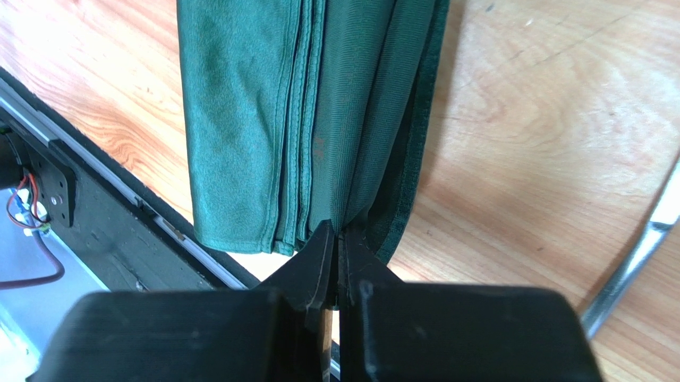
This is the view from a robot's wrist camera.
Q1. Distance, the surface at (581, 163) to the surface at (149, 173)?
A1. 282mm

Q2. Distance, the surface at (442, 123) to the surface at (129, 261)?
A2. 319mm

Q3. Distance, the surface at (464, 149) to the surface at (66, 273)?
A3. 489mm

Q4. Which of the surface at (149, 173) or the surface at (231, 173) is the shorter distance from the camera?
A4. the surface at (231, 173)

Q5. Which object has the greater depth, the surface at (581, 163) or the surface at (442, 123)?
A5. the surface at (442, 123)

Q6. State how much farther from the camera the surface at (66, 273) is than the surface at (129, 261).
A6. 91mm

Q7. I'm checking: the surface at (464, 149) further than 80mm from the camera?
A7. yes

